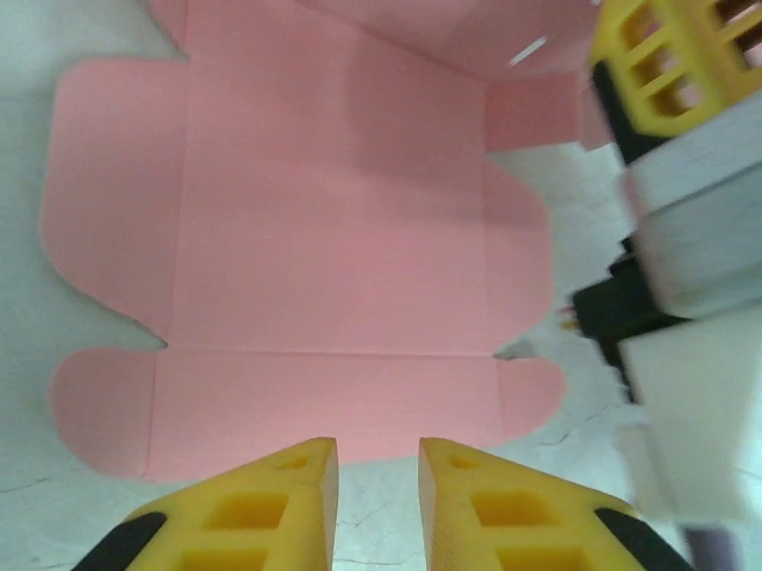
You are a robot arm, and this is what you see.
Measured against the claw, the paper box near (322, 238) lies left.
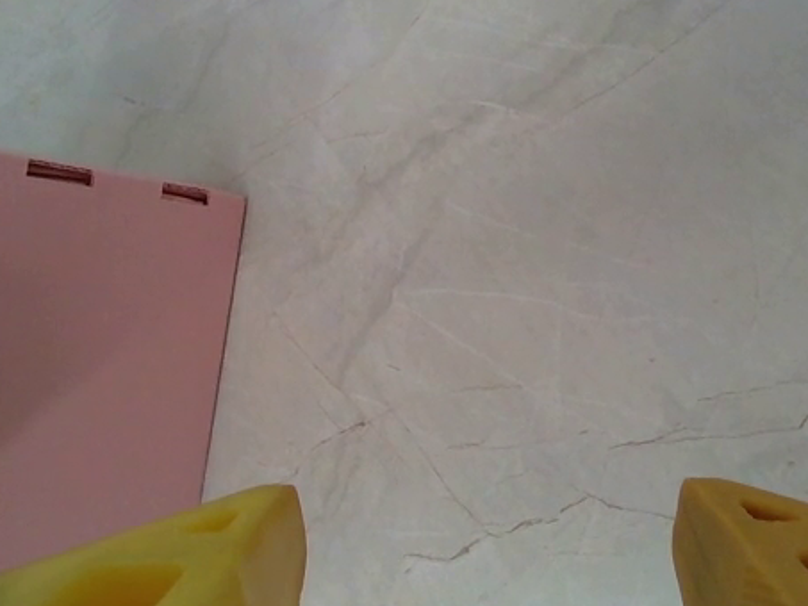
Measured against the claw, the box near (74, 344) lies left.
